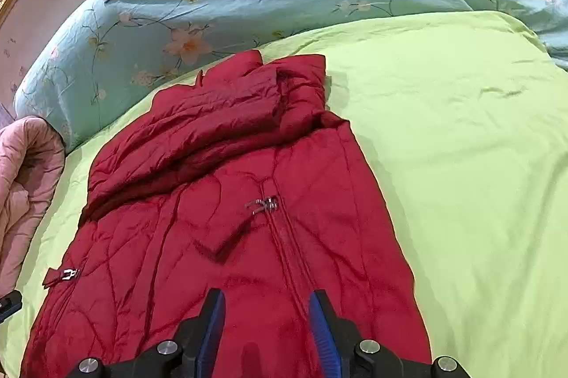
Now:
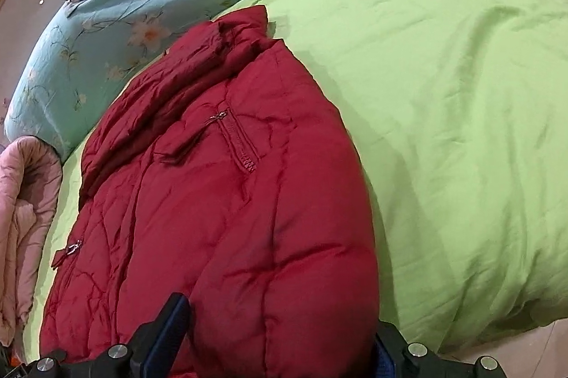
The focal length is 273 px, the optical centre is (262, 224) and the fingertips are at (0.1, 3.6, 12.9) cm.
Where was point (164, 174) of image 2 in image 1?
[197, 260]
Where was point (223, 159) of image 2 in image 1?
[276, 284]
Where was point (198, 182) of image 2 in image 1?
[245, 306]
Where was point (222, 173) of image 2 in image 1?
[278, 310]
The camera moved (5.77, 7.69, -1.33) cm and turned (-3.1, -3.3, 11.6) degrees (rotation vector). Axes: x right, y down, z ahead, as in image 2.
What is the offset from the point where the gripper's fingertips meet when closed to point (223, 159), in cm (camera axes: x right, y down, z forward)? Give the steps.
In image 1: (276, 284)
Lens distortion: small
With the camera's turn undone = (276, 284) rotated by (3.1, 3.3, -11.6) degrees = (302, 263)
Disparity in y = 263 - 159 = 104 px
Pixels from centre = 263 - 224 = 39 px
Depth = (focal length × move down - pixels from centre × move ahead) / disparity = (273 × 7.69 - 39 × (-1.33)) / 104 = (2099.37 - (-51.87)) / 104 = 2151.24 / 104 = 20.7 cm
Right of the camera ≈ -3.1 cm
Down from the camera ≈ -5.1 cm
From the fingertips = (right, down, depth) - fingertips = (-3.1, -5.1, 20.7) - (0.1, 3.6, 12.9) = (-3.2, -8.7, 7.8) cm
Between the fingers? no
